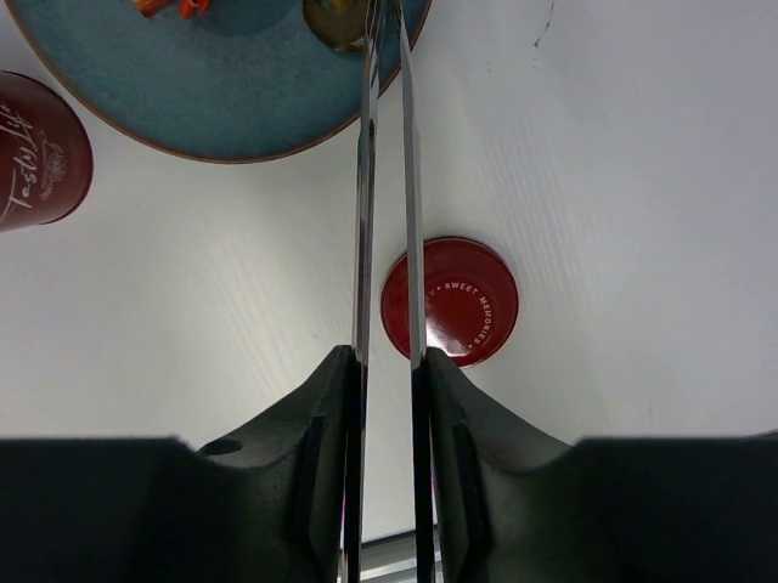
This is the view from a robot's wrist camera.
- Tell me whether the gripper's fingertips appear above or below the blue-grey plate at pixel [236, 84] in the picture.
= Below
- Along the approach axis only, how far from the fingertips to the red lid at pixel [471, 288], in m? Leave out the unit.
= 0.10
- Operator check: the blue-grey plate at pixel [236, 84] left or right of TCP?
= left
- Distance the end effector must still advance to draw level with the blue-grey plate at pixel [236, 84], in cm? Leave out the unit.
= 17
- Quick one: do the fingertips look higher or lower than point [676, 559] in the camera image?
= Higher
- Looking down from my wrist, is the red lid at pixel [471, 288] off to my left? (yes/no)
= No
